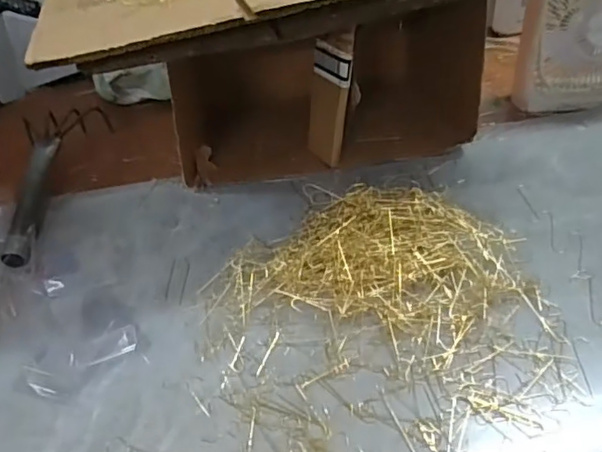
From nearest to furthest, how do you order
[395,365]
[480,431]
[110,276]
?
[480,431] < [395,365] < [110,276]

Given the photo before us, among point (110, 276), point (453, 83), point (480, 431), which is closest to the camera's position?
point (480, 431)

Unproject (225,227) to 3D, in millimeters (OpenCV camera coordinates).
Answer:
(-84, 2, 602)

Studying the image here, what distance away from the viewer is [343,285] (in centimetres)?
47.8

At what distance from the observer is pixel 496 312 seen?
0.465m

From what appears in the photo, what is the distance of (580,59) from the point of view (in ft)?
2.404

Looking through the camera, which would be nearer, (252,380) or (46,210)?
(252,380)

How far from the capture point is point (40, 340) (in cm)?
49.8

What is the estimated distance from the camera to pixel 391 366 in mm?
436

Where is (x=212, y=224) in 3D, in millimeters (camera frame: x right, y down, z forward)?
(-98, -1, 607)

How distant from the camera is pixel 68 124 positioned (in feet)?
2.580

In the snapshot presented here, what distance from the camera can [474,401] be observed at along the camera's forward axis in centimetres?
40.6

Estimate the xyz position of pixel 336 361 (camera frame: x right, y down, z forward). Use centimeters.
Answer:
(2.9, 11.1, 44.6)

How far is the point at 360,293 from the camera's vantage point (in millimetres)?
474

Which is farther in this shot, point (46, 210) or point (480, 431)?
point (46, 210)

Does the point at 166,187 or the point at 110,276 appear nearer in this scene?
the point at 110,276

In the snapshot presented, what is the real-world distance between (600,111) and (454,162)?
0.788 ft

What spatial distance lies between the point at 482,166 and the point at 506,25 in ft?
1.778

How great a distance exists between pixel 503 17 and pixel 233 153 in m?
0.658

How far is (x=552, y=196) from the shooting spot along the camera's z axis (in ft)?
1.924

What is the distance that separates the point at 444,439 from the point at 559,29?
627mm

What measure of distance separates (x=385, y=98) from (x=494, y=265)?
1.253ft

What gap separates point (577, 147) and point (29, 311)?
2.090 ft
